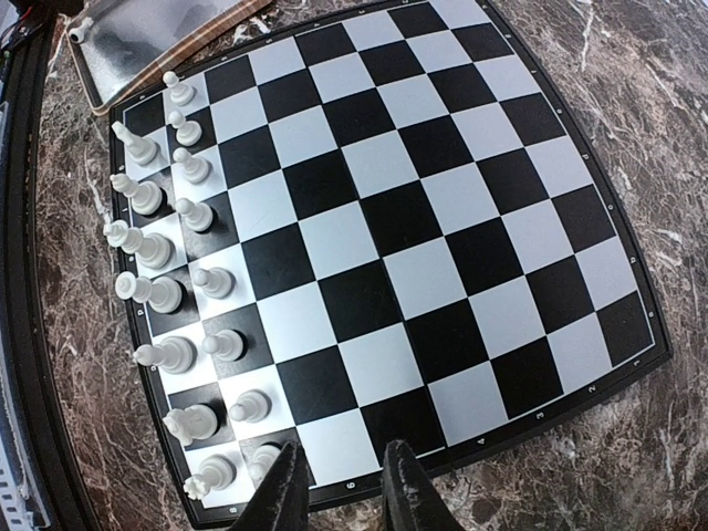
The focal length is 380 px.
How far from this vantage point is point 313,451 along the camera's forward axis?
16.4 cm

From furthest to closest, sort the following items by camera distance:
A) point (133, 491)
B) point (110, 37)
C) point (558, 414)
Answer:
point (110, 37)
point (133, 491)
point (558, 414)

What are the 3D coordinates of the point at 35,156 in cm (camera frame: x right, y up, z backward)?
(-26.6, 9.5, -24.4)

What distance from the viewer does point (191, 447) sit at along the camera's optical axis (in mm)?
169

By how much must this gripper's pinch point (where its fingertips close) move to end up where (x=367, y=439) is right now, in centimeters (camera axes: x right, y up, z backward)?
(1.1, -2.9, -6.9)

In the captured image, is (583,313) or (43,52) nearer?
(583,313)

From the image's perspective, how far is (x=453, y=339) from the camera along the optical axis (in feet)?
0.552

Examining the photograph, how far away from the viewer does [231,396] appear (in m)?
0.173

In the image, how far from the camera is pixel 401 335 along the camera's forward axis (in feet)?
0.561

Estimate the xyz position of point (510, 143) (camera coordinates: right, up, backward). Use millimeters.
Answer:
(90, 66, -184)

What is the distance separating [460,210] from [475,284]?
0.037 m

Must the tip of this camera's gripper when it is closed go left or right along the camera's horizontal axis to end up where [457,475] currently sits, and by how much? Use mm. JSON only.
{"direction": "right", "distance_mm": 58}

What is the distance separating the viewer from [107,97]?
0.796 ft

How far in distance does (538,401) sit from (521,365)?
0.80 inches

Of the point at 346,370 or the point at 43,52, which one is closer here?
the point at 346,370

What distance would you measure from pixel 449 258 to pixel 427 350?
0.044m

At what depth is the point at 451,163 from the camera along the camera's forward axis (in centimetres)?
18.5

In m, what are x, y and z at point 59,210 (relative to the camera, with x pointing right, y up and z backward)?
(-0.213, 0.041, -0.227)

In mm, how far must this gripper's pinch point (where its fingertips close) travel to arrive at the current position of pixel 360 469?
80

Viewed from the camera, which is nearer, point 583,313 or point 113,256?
point 583,313

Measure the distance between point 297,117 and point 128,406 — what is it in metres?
0.197

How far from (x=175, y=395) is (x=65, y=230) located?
15.4 cm

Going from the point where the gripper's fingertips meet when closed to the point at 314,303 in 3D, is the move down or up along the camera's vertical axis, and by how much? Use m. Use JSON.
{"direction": "up", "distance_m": 0.034}

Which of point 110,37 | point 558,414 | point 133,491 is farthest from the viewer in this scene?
point 110,37

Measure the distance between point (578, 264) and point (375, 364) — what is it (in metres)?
0.114

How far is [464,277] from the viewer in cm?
17.3

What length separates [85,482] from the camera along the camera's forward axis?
185 mm
